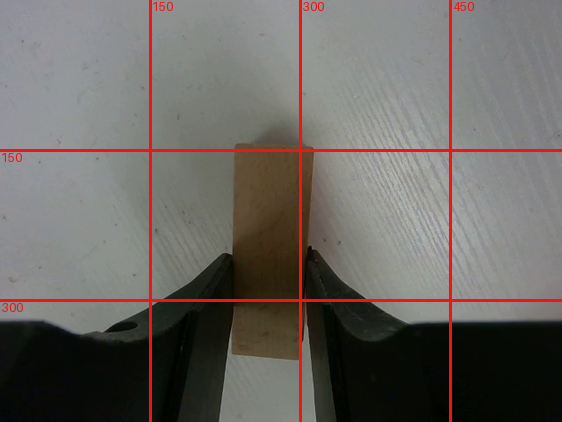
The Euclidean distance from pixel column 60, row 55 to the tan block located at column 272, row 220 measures 13 centimeters.
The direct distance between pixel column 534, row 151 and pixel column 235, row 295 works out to 14 centimeters.
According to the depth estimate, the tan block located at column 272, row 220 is 13 centimeters from the camera.
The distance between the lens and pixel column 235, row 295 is 14 centimeters.
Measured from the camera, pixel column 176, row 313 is 8 centimeters away.
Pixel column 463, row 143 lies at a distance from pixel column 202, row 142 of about 12 centimeters.
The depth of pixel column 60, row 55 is 16 centimeters.
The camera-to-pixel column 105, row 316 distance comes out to 19 centimeters.
